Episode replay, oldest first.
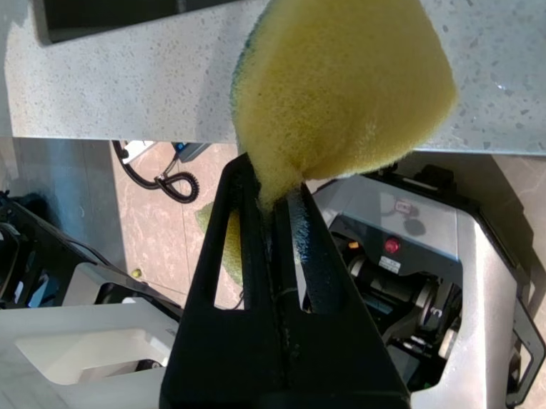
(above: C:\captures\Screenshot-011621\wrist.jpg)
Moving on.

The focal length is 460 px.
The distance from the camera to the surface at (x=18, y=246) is 61 cm.
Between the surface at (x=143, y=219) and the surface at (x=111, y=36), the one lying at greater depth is the surface at (x=143, y=219).
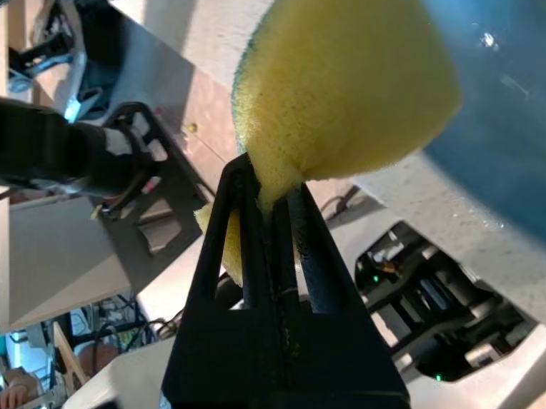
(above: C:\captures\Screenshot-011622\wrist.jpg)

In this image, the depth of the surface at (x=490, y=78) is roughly 29 cm.
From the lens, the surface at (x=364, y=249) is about 120 cm away.
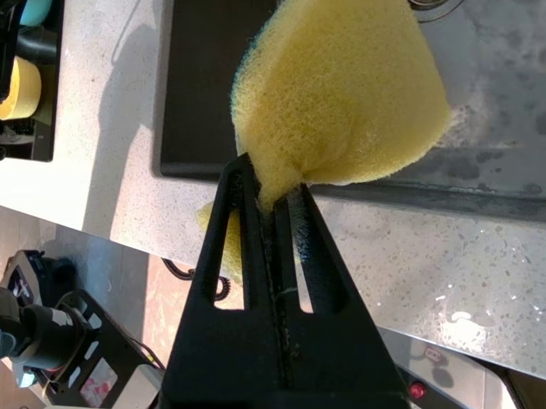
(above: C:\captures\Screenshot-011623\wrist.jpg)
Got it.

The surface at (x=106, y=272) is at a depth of 235 cm.
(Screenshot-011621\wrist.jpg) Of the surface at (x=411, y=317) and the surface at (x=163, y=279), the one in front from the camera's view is the surface at (x=411, y=317).
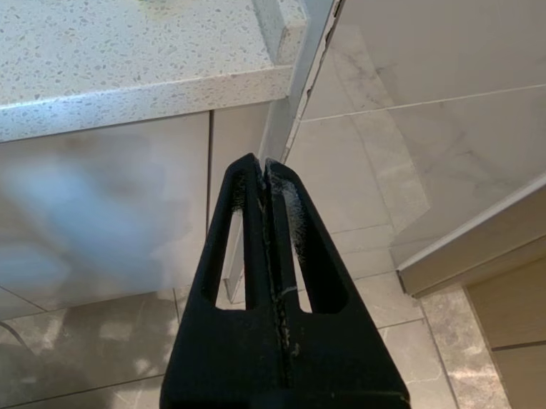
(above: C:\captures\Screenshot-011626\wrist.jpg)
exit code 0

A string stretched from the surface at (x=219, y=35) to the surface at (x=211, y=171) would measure 18 cm.
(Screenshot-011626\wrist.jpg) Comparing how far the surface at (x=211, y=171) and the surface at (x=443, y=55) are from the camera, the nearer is the surface at (x=443, y=55).
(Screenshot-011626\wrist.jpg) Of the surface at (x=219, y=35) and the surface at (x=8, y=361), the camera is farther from the surface at (x=8, y=361).
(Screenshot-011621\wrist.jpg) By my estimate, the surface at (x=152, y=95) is 39 cm from the camera.
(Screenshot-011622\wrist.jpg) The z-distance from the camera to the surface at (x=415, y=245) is 111 cm.
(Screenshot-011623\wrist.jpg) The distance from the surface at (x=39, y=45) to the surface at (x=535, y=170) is 83 cm.
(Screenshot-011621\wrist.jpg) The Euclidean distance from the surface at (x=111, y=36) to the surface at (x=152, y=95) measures 8 cm.
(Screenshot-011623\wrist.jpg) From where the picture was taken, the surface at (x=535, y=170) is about 54 cm away.
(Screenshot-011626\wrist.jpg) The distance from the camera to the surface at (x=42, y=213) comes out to 48 cm.
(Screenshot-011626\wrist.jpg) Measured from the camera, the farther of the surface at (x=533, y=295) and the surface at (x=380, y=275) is the surface at (x=380, y=275).
